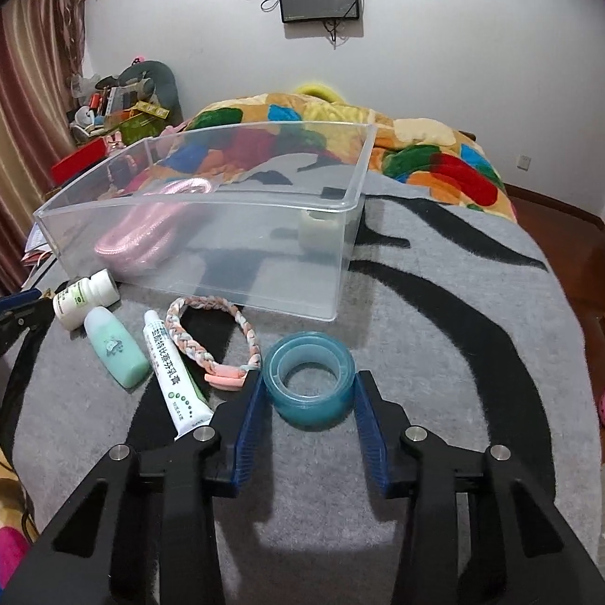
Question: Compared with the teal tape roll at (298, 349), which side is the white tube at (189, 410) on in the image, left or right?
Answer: left

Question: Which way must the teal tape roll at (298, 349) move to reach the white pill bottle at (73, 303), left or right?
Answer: left

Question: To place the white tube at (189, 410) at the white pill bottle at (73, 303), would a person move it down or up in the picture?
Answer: up

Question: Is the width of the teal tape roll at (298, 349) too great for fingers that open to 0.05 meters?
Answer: no

